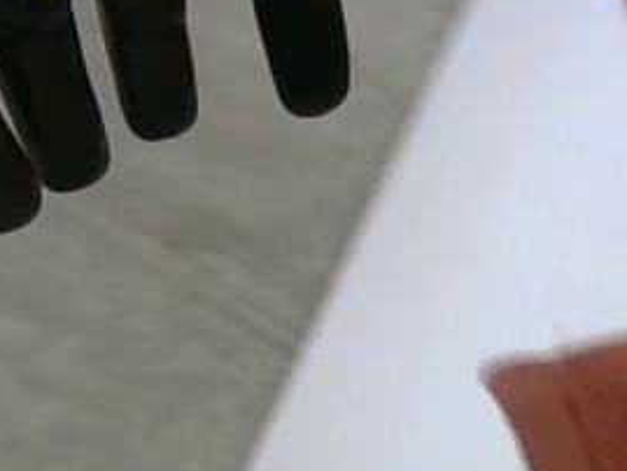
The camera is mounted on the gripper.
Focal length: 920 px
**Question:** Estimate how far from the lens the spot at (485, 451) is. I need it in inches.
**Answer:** About 16.9 in from the camera.

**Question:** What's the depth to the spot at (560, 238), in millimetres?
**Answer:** Maybe 480 mm.

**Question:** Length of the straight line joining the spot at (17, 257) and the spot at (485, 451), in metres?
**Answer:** It comes to 0.318 m.

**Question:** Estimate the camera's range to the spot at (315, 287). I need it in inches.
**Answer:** The depth is 26.3 in.

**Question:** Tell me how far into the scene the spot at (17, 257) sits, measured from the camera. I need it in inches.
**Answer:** 22.7 in from the camera.

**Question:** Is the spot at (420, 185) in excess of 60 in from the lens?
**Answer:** nope

